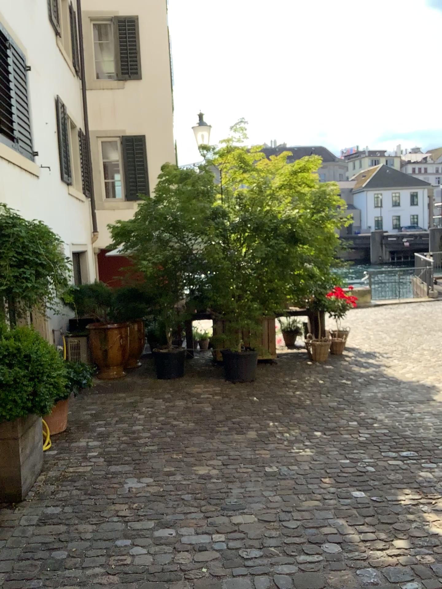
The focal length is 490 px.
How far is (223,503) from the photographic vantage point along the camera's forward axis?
3070 millimetres

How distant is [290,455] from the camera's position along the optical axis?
3.84m

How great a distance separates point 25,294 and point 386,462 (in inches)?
123

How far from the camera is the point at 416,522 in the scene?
2822 mm

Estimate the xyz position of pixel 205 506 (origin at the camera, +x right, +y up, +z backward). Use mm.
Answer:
(-105, -1316, -3045)

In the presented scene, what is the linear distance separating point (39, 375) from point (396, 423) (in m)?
3.11

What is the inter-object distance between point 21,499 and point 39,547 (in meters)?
0.64

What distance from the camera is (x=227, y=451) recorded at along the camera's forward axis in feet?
13.0

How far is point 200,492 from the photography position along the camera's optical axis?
3236mm

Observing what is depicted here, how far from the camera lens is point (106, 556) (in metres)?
2.53

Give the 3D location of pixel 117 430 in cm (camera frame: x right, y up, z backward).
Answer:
(-96, -126, -453)

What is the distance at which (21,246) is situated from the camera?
4.22m

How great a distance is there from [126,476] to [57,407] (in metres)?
1.24

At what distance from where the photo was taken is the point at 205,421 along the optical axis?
475cm

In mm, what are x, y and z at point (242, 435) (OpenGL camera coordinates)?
(174, -1251, -4348)

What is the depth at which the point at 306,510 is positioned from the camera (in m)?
2.96
